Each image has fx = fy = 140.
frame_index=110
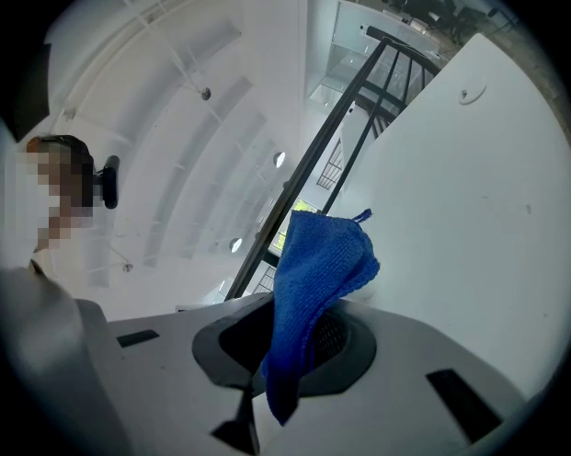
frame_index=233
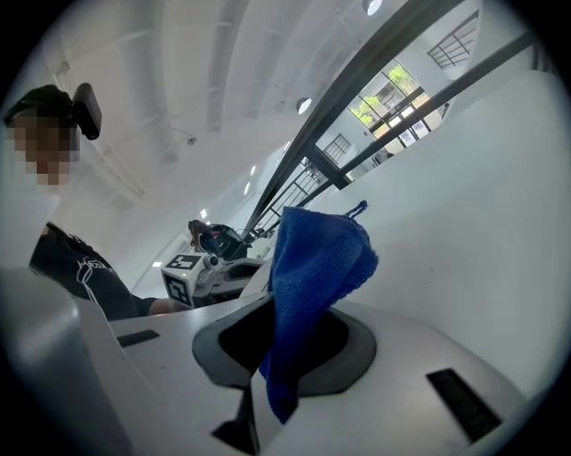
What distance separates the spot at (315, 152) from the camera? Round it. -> 0.5 meters
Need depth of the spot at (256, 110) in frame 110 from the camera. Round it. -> 3.5 meters
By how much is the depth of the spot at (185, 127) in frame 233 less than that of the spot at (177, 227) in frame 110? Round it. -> 1.0 meters
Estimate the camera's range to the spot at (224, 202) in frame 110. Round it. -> 4.6 meters
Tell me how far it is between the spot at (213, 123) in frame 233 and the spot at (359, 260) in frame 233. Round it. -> 4.3 meters
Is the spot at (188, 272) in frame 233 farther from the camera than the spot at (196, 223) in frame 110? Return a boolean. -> false
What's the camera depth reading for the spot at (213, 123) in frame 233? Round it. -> 2.8 meters
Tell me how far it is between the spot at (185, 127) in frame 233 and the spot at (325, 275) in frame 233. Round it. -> 3.8 meters
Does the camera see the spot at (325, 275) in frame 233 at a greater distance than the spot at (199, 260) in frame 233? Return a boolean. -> false
